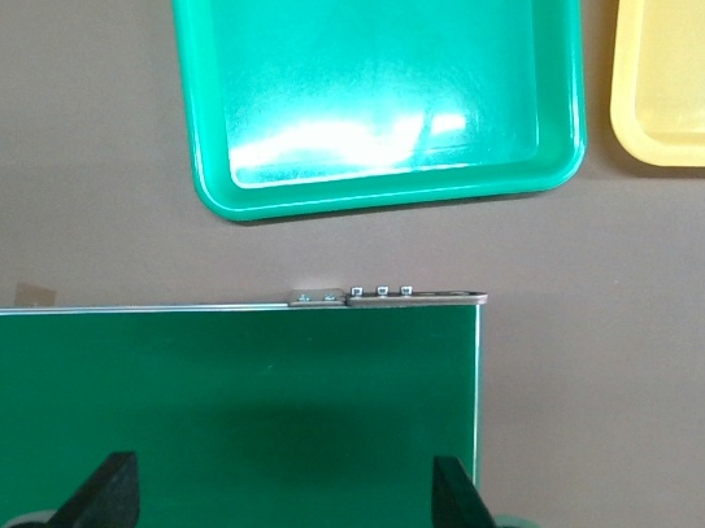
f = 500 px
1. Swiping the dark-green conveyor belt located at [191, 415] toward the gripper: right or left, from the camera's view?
right
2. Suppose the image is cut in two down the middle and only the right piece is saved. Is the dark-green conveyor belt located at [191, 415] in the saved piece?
no
